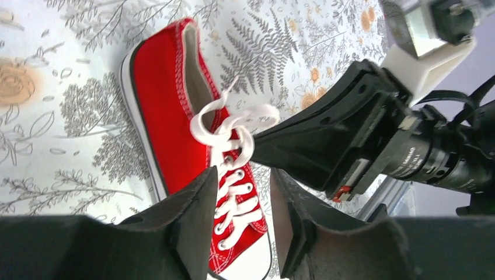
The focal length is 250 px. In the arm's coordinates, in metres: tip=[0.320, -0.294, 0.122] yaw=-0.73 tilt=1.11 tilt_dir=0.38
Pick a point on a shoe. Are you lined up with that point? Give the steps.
Shoe: at (177, 110)
Where the gripper would land if lowered vertically: (166, 168)
Offset right in the image ≈ -0.019 m (measured parallel to the ground, though from here the point appears right of the landing spot)
Offset up in the image ≈ 0.042 m
Image right, in the arm's axes = (cos(yaw), sin(yaw)) = (cos(-0.73), sin(-0.73)) = (0.745, -0.667)
Image up, in the arm's axes = (-sin(yaw), cos(yaw)) = (0.667, 0.745)
Move = offset right × image right + offset up × image up = -0.019 × (0.745, -0.667) + 0.042 × (0.667, 0.745) = (0.014, 0.044) m
Target = tip + move = (0.320, -0.294) + (0.014, 0.044) = (0.334, -0.250) m
Length of the move = √(0.014² + 0.044²) = 0.046 m
Lined up (within 0.02 m)? 0.046 ≥ 0.02, so no
